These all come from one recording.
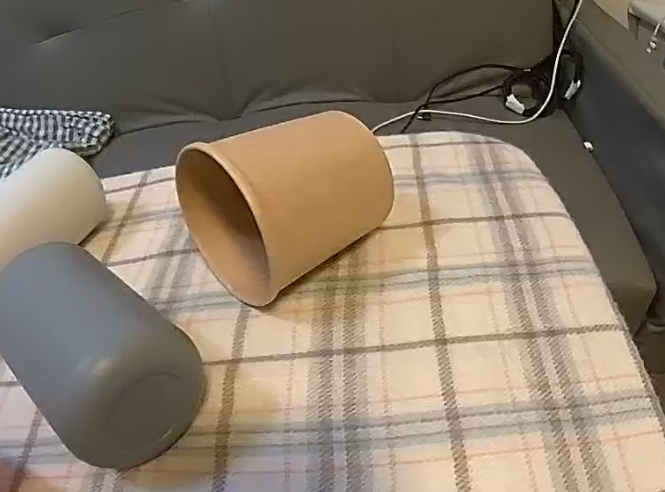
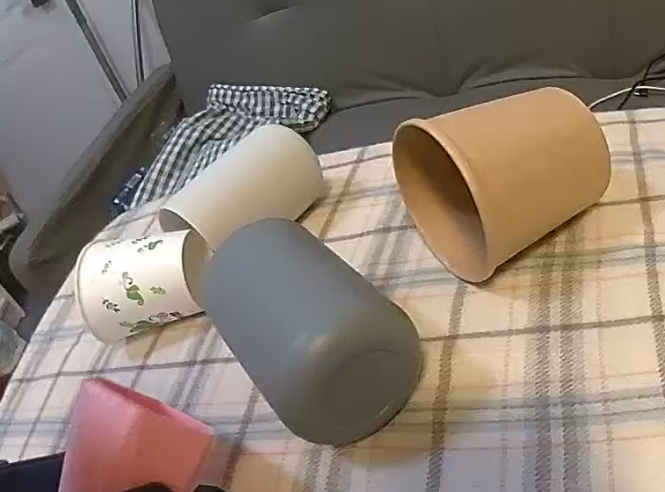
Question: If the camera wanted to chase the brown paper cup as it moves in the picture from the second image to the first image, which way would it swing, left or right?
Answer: Left

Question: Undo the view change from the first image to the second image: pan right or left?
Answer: Right

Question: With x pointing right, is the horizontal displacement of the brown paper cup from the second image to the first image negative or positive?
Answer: Negative

